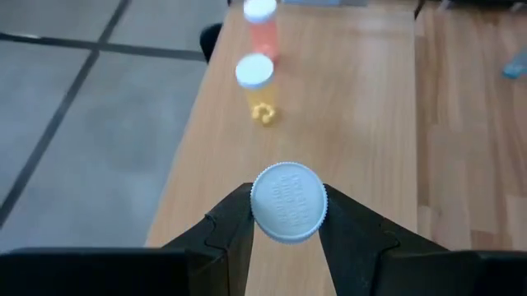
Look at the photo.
The white-capped bottle at (287,202) lies at roughly 8.6 centimetres from the camera.
The Euclidean distance from the white-capped bottle at (287,202) to the shelf at (346,123) measures 15.8 centimetres.
The white-capped bottle at (287,202) is approximately 2.5 centimetres in width.
The distance from the camera to the shelf at (346,123) is 22.6 centimetres.
